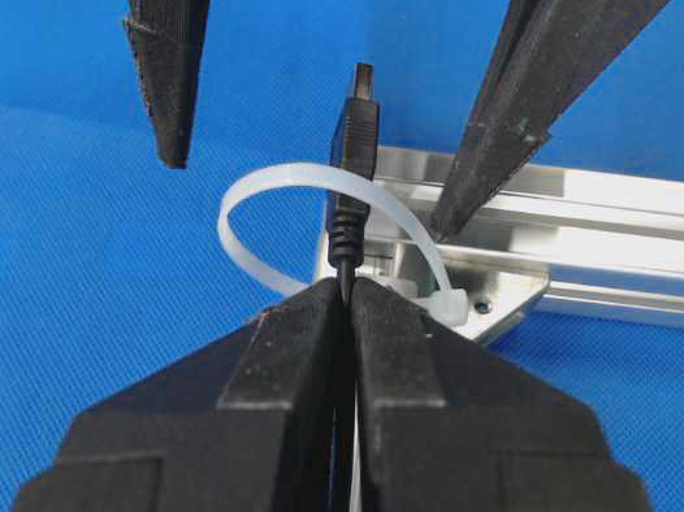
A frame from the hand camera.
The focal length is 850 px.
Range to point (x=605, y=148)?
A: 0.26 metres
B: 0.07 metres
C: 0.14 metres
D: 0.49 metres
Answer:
A: 0.26 metres
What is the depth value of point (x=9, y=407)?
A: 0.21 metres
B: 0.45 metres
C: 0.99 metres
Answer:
A: 0.21 metres
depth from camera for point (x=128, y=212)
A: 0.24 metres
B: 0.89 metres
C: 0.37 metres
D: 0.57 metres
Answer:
A: 0.24 metres
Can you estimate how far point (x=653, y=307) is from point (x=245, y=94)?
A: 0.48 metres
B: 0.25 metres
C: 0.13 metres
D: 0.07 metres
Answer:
C: 0.13 metres
